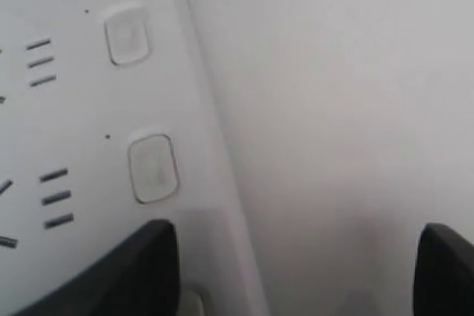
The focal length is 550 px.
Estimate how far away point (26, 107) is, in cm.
15.1
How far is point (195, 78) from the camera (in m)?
0.152
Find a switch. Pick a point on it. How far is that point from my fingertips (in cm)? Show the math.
Where the fingertips would meet: pixel (297, 292), depth ≈ 12.0 cm
Switch: pixel (151, 161), depth ≈ 14.1 cm
Forward = object depth − fingertip depth = 14.1 − 12.0 = 2.1 cm
Right of the fingertips ≈ -3.7 cm
Down from the fingertips ≈ -2.8 cm
Straight-line distance = √(forward² + right² + down²) = √(2.1² + (-3.7)² + (-2.8)²) = 5.1 cm
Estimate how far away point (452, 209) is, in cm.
15.3
